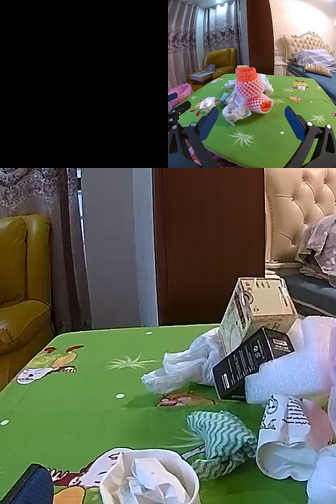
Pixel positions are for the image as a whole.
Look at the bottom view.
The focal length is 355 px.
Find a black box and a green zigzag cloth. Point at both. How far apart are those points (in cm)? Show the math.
Black box: pixel (251, 361), depth ~ 34.3 cm
Green zigzag cloth: pixel (220, 444), depth ~ 27.6 cm
Gap across the image ~ 7.5 cm
Depth gap = 34.3 - 27.6 = 6.7 cm
Total distance = sqrt(gap across the image**2 + depth gap**2) = sqrt(7.5**2 + 6.7**2) = 10.1 cm
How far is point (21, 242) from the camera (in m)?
1.372
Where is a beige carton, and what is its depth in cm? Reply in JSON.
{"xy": [257, 312], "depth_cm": 32.7}
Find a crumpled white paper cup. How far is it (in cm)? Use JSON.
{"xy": [151, 493], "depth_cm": 22.7}
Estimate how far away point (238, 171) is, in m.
0.769
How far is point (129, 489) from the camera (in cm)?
23.5
